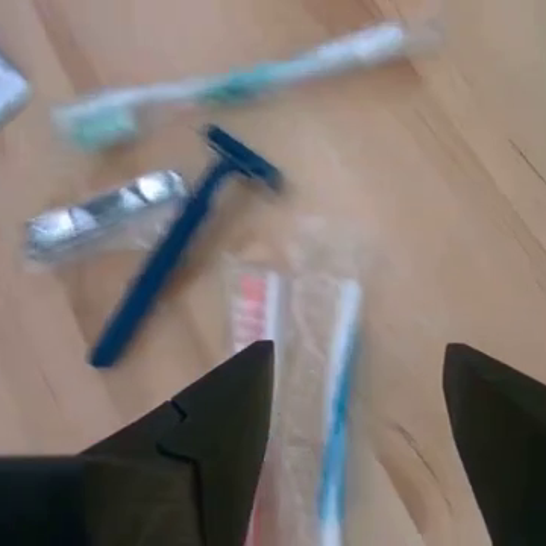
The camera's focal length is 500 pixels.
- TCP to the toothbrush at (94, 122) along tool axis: 14cm.
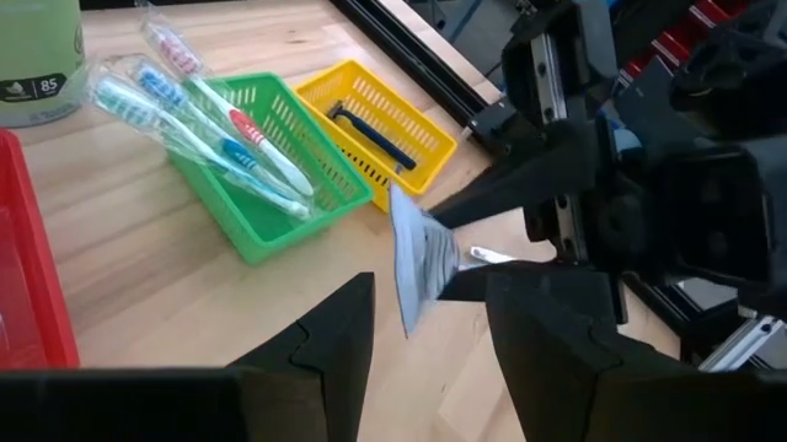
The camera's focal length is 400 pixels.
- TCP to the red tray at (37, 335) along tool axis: 9cm.
